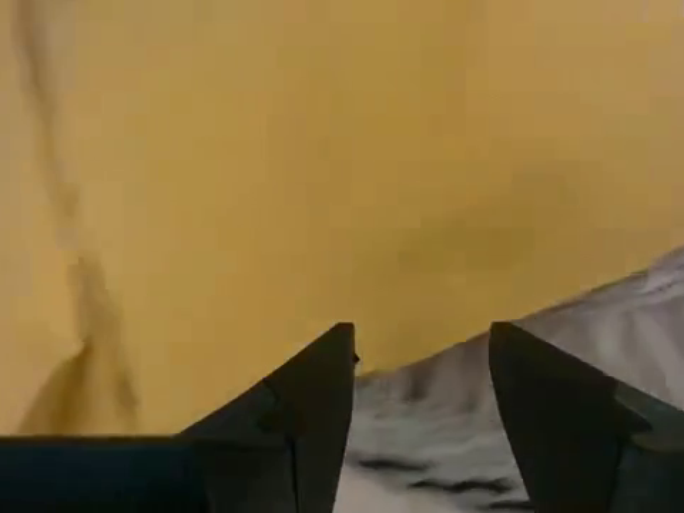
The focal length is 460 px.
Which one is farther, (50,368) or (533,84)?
(50,368)

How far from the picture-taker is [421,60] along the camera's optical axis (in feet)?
0.52

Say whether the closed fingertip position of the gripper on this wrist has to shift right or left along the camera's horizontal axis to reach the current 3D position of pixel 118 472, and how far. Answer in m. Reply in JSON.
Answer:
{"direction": "left", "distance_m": 0.035}

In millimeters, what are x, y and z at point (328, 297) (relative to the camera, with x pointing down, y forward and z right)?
(14, 163, -4)

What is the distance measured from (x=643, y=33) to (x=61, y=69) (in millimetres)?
227

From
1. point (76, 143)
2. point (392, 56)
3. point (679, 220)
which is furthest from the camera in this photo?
point (76, 143)

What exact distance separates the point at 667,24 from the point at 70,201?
22.7 centimetres

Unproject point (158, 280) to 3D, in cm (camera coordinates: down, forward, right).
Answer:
(0.9, 17.9, -6.9)

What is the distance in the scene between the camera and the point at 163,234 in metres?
0.18

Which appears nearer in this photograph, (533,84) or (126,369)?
(533,84)

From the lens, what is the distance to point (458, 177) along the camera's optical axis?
15.1cm

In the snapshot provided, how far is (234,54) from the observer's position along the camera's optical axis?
0.19m

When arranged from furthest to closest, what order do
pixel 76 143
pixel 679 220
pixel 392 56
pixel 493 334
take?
pixel 76 143
pixel 392 56
pixel 679 220
pixel 493 334

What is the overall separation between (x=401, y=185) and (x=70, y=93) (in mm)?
149

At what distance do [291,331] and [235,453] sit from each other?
12.6cm

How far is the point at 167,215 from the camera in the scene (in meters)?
0.18

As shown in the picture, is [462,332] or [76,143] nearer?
[462,332]

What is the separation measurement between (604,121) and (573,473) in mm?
116

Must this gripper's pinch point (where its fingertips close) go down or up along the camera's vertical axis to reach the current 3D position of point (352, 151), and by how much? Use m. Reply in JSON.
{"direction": "up", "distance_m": 0.056}

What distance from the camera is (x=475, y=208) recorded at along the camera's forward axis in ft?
0.49

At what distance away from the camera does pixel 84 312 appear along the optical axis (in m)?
0.18

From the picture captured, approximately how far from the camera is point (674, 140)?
135mm

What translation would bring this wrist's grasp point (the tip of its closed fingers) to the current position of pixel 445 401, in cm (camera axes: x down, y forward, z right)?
(2.9, 4.1, 1.5)

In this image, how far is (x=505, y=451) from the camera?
14.2 cm

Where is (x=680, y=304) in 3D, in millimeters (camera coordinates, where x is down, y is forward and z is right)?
(15, 135, 105)

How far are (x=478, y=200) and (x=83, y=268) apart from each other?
152mm

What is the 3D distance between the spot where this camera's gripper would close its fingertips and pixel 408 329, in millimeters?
47
